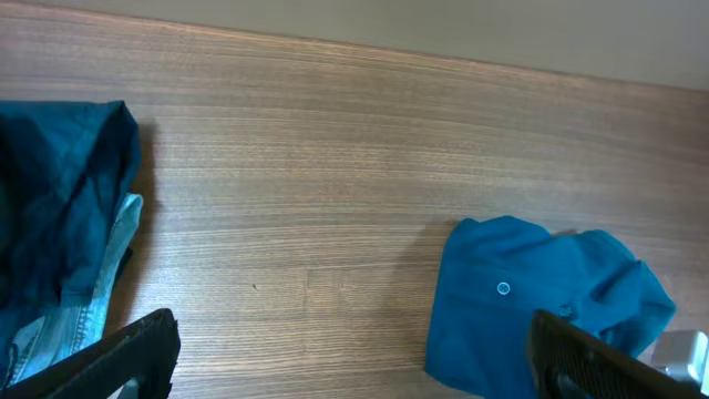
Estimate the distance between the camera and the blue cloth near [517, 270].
approx. 14.7 inches
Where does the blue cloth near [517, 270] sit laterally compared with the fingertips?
6.7 inches to the right
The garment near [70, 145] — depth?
approx. 11.7 inches
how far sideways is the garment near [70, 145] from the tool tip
9.3 inches to the left
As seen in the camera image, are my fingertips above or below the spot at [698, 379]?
above
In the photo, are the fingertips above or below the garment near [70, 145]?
below
